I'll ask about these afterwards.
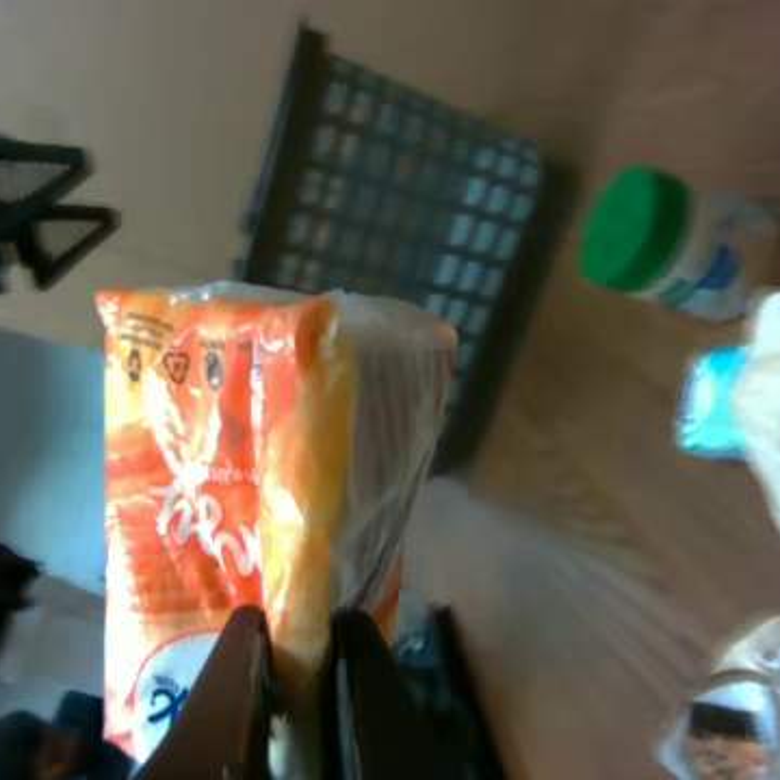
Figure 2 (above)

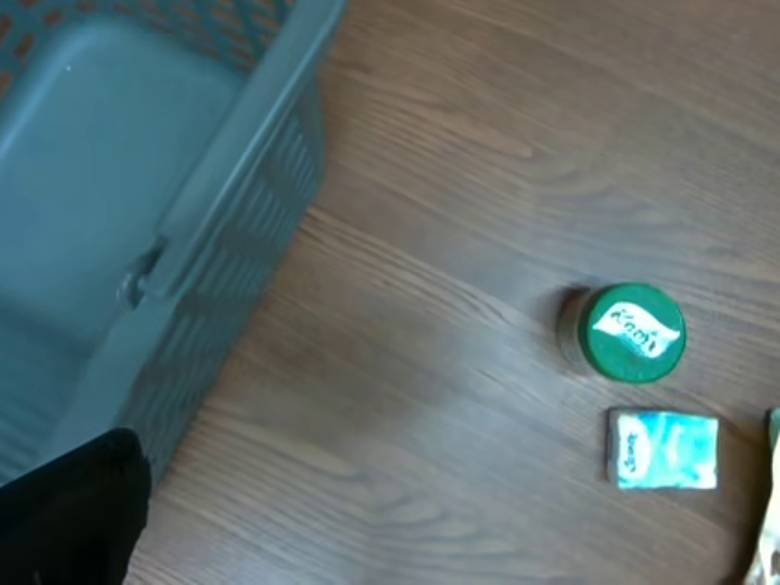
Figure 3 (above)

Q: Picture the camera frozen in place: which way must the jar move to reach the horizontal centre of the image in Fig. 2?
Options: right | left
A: left
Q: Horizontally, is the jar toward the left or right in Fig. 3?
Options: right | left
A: right
